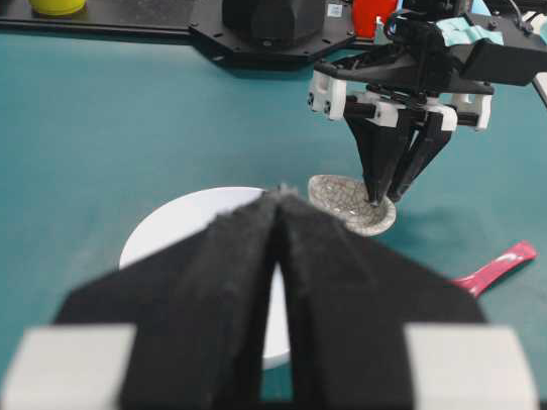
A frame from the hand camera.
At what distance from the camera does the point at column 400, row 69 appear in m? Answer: 0.397 m
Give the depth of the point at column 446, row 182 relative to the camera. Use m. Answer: 0.523 m
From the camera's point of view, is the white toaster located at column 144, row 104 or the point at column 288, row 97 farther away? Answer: Not in frame
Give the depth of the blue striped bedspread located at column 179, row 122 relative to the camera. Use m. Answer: No blue striped bedspread visible
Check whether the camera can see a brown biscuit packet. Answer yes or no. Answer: No
